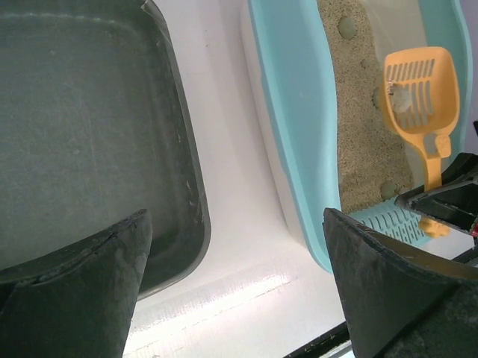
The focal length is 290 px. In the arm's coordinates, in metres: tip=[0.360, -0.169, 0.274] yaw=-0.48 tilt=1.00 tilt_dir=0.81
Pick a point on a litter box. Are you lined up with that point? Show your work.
Litter box: at (286, 46)
Where the gripper would land if lowered straight down: (162, 205)
Offset right in the picture ~ 0.118 m
Offset up in the picture ~ 0.182 m
Picture right, in the arm's axes = (cos(yaw), sin(yaw)) = (cos(-0.48), sin(-0.48)) = (0.887, -0.462)
Picture up, in the arm's axes = (-sin(yaw), cos(yaw)) = (0.462, 0.887)
Move = offset right * picture right + offset up * picture up = 0.118 * (0.887, -0.462) + 0.182 * (0.462, 0.887) = (0.189, 0.107) m
Goal = tip + move = (0.360, -0.169) + (0.189, 0.107) = (0.549, -0.062) m
Distance to move = sqrt(0.189**2 + 0.107**2) = 0.217 m
Lined up (within 0.02 m)? 0.217 >= 0.02, so no
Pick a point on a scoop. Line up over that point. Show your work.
Scoop: at (422, 70)
Where the gripper would land if lowered straight down: (162, 205)
Offset right in the picture ~ 0.294 m
Offset up in the picture ~ 0.168 m
Picture right, in the arm's axes = (cos(yaw), sin(yaw)) = (cos(-0.48), sin(-0.48)) = (0.887, -0.462)
Picture up, in the arm's axes = (-sin(yaw), cos(yaw)) = (0.462, 0.887)
Move = offset right * picture right + offset up * picture up = 0.294 * (0.887, -0.462) + 0.168 * (0.462, 0.887) = (0.338, 0.013) m
Goal = tip + move = (0.360, -0.169) + (0.338, 0.013) = (0.698, -0.156) m
Distance to move = sqrt(0.338**2 + 0.013**2) = 0.338 m
Lined up already (within 0.02 m)? 0.338 >= 0.02, so no
